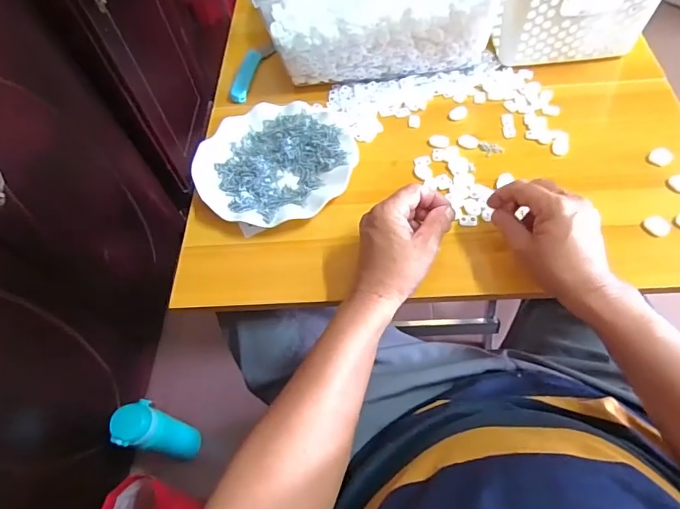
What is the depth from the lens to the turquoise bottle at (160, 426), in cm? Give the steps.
Opposite edges: (110, 418), (201, 438)
True size parallel to the image plane ≈ 15.6 cm
Apparent size = √((201 - 110)² + (438 - 418)²) = 93 px
Focal length ≈ 450 px
Distance from the camera = focal length · true size / apparent size = 450 · 15.6 / 93 = 75.5 cm
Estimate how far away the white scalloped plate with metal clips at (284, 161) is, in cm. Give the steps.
Opposite edges: (191, 166), (355, 166)
True size parallel to the image plane ≈ 19.6 cm
Apparent size = 355 - 191 = 164 px
Distance from the camera = focal length · true size / apparent size = 450 · 19.6 / 164 = 53.8 cm
